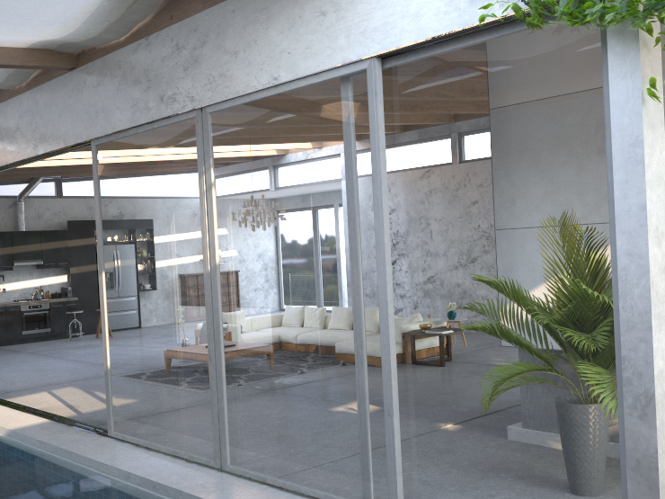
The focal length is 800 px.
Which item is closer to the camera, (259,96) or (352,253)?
(352,253)

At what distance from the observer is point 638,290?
3500 mm

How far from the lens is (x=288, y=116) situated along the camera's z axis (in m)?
5.25

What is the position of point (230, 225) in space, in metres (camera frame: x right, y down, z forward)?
(-0.74, -0.18, 5.79)

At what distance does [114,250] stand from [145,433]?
5.36 feet

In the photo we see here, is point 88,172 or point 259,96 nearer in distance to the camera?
point 259,96

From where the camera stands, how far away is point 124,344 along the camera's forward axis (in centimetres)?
707

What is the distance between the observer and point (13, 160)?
872 cm

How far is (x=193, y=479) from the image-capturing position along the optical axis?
581 centimetres

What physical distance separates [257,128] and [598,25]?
8.55 feet

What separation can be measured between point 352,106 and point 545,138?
51.8 inches

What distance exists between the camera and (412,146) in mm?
4576

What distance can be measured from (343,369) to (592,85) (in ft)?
7.43

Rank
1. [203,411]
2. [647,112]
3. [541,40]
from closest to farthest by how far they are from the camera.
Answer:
[647,112] < [541,40] < [203,411]

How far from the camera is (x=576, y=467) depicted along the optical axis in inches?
152

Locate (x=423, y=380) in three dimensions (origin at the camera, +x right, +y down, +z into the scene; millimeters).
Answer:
(527, 758, 4584)

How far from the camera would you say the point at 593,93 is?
12.2ft

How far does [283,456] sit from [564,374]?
90.0 inches

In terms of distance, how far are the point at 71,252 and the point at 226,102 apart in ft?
41.0

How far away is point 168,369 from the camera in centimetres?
652

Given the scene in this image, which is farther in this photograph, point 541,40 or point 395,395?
point 395,395

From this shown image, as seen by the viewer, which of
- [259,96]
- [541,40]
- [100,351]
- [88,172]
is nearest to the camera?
[541,40]

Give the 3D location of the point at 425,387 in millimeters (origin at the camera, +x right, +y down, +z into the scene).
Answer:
(536, 798, 4576)
